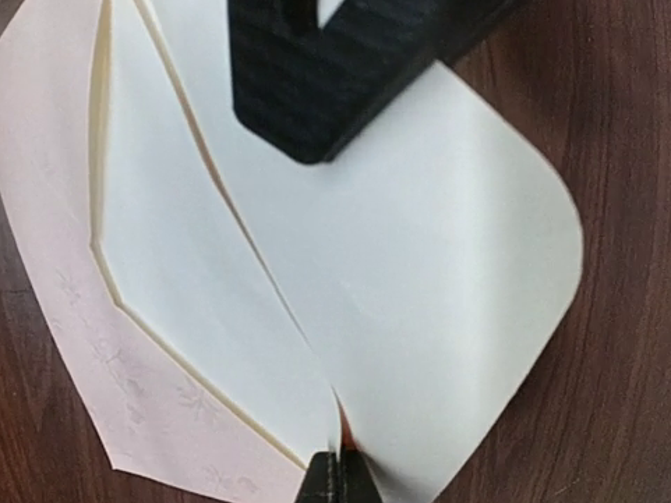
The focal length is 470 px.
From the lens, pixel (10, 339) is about 0.159 m away.
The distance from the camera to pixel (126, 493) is 0.168 m.
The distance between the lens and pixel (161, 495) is 0.167 m.
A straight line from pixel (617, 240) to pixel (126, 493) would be 0.216 m long.
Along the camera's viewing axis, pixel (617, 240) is 0.150 m out.
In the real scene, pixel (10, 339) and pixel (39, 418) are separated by 0.036 m, point to point.
